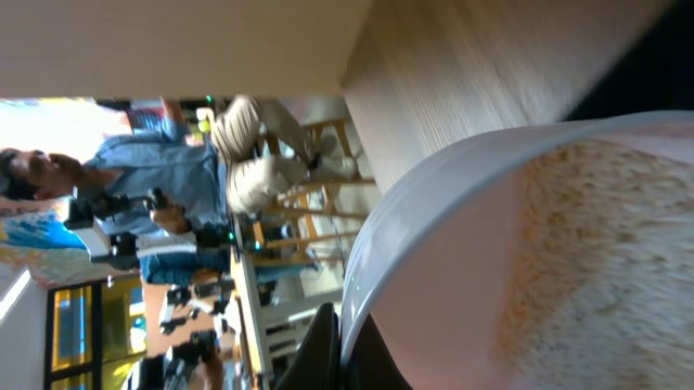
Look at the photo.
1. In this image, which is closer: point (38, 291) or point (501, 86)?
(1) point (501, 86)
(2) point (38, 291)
(1)
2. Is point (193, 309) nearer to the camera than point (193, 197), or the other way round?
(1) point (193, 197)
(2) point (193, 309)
(1)
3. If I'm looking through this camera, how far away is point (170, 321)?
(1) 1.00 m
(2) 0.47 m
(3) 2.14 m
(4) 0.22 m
(3)
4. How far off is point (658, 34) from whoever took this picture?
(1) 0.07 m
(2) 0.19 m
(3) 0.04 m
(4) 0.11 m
(4)
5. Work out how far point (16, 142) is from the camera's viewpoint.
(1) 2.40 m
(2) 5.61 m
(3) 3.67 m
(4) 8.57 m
(1)
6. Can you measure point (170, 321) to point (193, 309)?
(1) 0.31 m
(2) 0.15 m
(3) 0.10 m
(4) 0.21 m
(4)
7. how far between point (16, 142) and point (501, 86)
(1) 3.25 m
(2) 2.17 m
(1)
